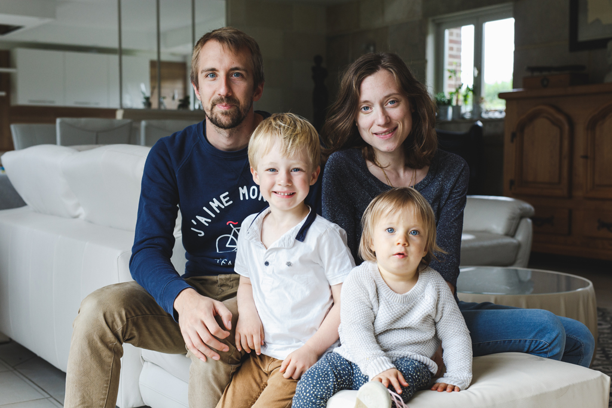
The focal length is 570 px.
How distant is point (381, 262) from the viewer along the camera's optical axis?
111cm

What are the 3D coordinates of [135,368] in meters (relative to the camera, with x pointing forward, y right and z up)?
(1.65, -0.50, -0.48)

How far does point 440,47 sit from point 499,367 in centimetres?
560

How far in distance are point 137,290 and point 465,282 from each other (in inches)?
53.5

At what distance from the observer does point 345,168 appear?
55.7 inches

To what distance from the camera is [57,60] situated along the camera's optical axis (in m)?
6.93

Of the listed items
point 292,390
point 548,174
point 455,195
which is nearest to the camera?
point 292,390

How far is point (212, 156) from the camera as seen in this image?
58.7 inches

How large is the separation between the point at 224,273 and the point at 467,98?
4924 millimetres

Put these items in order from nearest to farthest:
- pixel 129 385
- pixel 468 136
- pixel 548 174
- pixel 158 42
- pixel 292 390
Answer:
pixel 292 390 → pixel 129 385 → pixel 548 174 → pixel 468 136 → pixel 158 42

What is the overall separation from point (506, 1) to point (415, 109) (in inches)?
178

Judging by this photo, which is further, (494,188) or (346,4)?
(346,4)

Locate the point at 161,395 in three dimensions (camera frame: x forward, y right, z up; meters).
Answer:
(1.54, -0.39, -0.52)

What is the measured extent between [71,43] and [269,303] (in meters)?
6.87

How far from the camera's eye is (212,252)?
1488 millimetres

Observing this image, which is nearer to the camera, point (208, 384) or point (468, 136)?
point (208, 384)

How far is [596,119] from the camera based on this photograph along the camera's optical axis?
3.82 metres

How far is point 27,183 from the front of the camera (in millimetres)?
2320

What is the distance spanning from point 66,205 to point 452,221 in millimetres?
1464

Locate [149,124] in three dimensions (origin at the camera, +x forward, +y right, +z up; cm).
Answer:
(461, -127, 65)

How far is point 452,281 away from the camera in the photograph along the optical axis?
133 centimetres

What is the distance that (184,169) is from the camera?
1478 mm

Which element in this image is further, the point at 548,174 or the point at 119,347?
the point at 548,174
